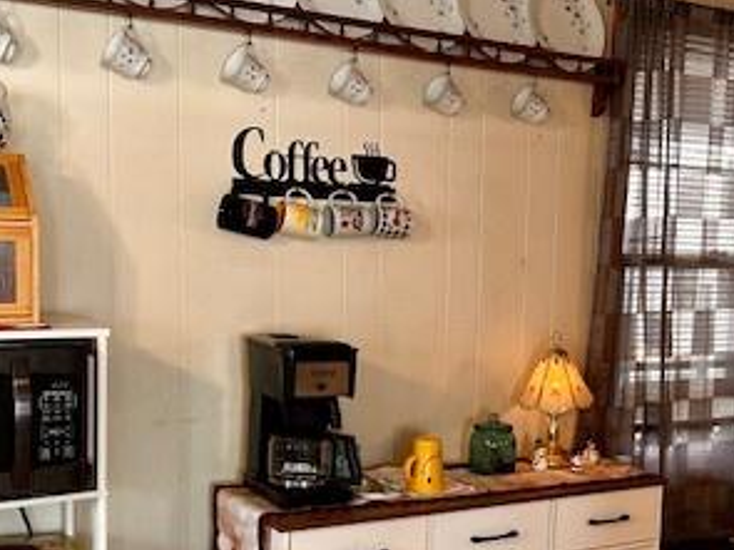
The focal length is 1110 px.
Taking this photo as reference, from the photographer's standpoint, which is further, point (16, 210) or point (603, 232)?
point (603, 232)

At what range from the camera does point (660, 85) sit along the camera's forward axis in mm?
3375

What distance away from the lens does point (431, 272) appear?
10.4 feet

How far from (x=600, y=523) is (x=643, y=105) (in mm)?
1283

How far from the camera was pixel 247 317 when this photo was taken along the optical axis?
293 cm

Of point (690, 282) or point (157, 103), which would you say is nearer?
point (157, 103)

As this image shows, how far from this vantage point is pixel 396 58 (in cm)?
309

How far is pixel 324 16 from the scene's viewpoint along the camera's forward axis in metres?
2.94

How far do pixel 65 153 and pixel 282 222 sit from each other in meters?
0.53

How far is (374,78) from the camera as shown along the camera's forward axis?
3.07 meters

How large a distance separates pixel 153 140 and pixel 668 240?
158 cm

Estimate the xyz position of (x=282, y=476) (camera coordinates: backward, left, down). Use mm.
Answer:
(-2693, 201, 486)

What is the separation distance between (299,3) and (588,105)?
97 cm

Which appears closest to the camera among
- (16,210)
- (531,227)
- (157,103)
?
(16,210)

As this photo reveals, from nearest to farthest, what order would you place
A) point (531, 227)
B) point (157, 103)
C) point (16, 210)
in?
point (16, 210), point (157, 103), point (531, 227)

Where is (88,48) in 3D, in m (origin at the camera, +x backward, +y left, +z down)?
(-2.75, 0.64, -0.52)

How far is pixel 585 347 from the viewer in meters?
3.42

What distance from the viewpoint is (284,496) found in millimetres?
2653

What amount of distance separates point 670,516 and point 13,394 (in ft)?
7.05

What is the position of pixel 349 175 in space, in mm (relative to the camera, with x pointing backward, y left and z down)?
(-3049, 41, -265)

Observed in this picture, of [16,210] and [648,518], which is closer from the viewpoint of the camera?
[16,210]

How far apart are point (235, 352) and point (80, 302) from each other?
40 centimetres

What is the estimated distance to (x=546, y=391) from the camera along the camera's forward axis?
3134mm
